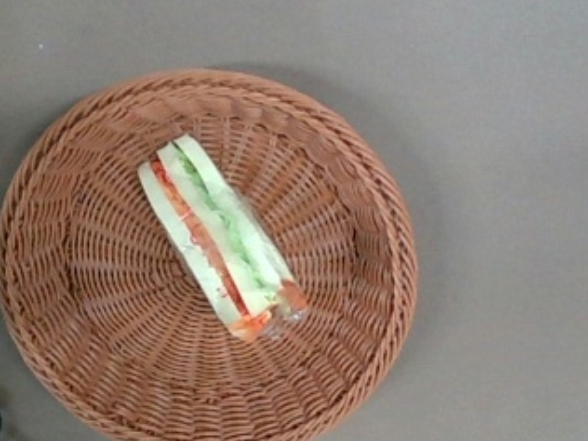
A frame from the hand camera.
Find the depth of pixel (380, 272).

511 mm

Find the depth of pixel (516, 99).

516 mm

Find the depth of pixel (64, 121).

461 mm

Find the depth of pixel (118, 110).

463 mm

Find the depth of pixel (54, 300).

530 mm

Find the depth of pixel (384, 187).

479 mm

